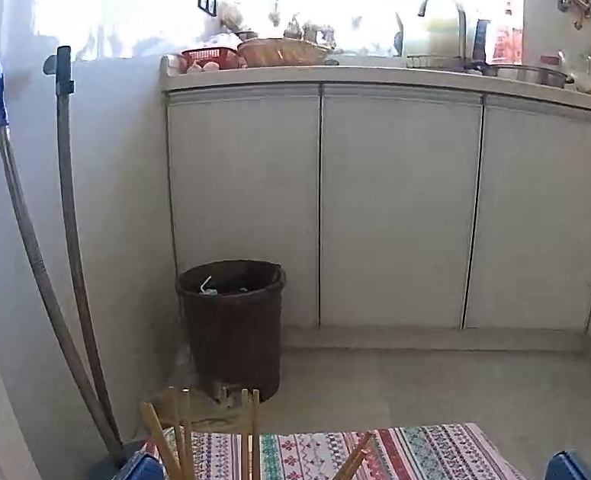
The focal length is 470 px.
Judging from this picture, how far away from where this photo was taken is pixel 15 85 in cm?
57.8

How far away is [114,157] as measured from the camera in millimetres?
920

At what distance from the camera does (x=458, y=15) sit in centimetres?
138.0

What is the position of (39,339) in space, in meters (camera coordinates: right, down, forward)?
(-0.402, 0.134, 0.643)

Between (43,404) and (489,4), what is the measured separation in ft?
5.988

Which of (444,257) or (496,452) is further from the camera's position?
(444,257)

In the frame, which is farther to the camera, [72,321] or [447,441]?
[72,321]

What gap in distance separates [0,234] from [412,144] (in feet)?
3.008

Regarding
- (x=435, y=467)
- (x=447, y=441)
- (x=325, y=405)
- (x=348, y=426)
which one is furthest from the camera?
(x=325, y=405)

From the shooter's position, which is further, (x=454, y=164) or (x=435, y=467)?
(x=454, y=164)

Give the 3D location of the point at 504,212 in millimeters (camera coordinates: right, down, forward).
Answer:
(534, -85, 1136)

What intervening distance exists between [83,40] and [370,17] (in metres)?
1.161

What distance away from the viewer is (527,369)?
3.832ft

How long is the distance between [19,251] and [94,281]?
24.4cm

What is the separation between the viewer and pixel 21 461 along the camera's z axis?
422 millimetres

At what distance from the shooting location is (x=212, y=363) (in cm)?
103.1

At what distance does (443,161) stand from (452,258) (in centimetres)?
25.8

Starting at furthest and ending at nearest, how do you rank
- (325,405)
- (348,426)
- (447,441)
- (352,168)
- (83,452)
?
(352,168)
(325,405)
(348,426)
(83,452)
(447,441)

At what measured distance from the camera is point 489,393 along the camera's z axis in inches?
41.99

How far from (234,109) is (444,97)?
20.28 inches

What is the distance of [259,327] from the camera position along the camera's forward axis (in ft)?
3.356

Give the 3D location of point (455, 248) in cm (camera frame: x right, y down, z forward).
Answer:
(41.4, 1.6, 117.8)

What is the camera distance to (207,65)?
120.2cm
